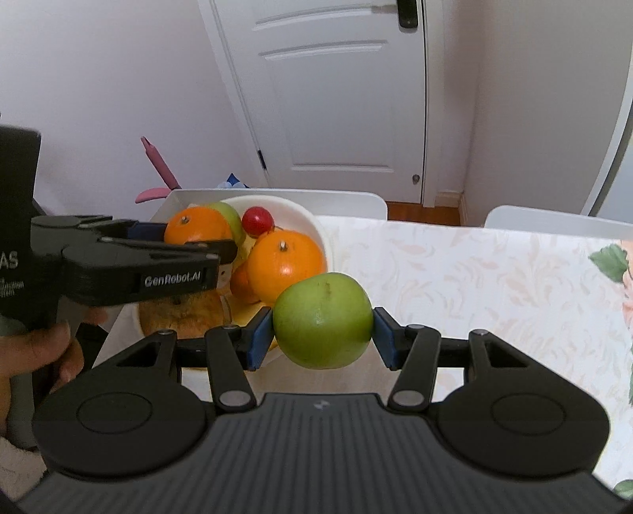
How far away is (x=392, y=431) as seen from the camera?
0.047m

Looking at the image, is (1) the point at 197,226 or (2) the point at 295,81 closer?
(1) the point at 197,226

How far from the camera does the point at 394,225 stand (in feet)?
0.969

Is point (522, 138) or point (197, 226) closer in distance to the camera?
point (197, 226)

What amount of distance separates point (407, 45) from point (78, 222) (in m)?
1.049

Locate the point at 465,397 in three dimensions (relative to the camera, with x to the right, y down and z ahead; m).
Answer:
(0.032, 0.034, 0.054)

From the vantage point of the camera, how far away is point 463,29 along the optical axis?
0.699m

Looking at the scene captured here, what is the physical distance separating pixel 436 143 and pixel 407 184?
0.851 feet

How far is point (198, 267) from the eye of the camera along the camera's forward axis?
5.57 inches

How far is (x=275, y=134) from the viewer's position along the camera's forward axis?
124.9 centimetres

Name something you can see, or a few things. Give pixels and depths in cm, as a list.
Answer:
- green apple (323, 320): 11.4 cm
- counter (475, 276): 24.3 cm

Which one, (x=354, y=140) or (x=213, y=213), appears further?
(x=354, y=140)

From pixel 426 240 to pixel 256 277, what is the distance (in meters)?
0.169

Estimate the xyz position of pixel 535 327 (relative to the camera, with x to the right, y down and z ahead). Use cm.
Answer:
(18.5, 7.1, 19.9)

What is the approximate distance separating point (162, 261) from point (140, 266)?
13mm

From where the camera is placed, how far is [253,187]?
1432 mm

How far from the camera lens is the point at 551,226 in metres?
0.241

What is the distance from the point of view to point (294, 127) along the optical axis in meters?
1.204
